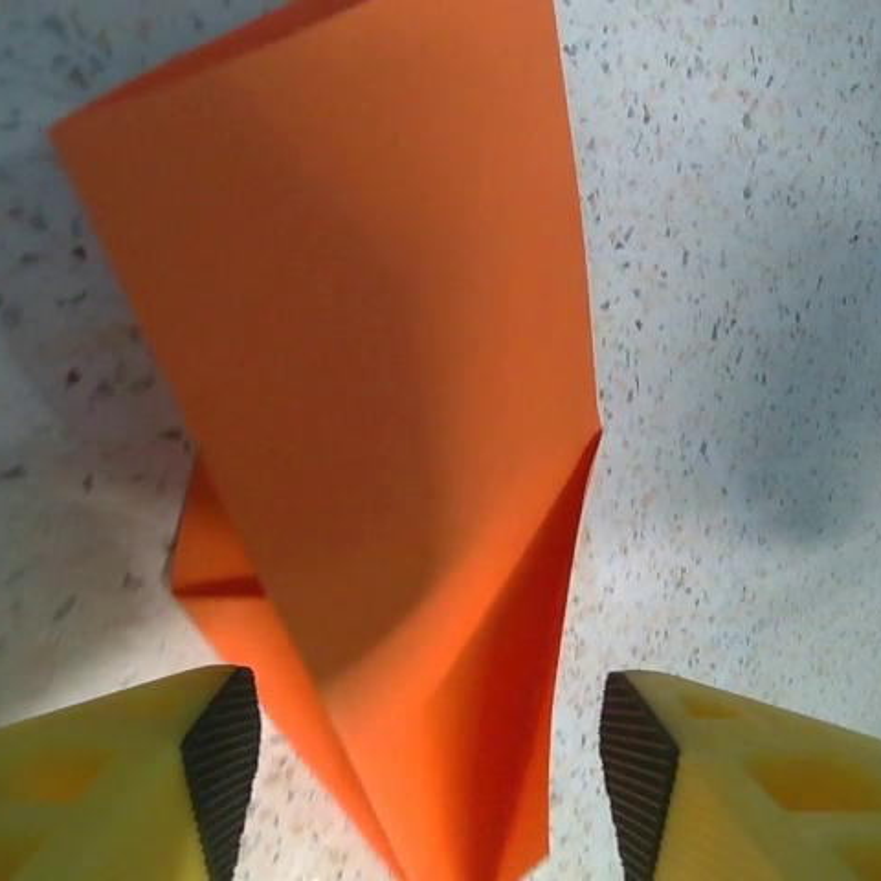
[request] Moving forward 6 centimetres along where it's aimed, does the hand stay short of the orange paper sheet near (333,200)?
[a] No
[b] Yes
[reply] a
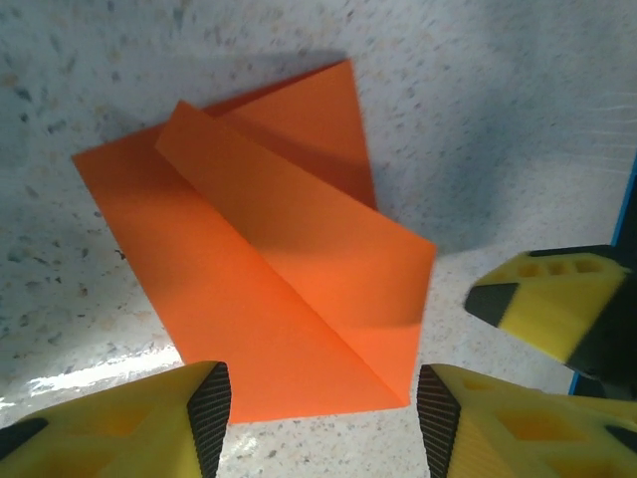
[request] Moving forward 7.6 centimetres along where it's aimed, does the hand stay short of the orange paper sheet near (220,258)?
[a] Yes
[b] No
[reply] b
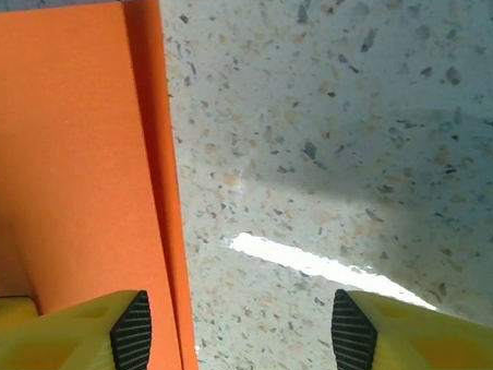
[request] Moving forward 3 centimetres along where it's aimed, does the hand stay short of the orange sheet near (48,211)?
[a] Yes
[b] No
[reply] a
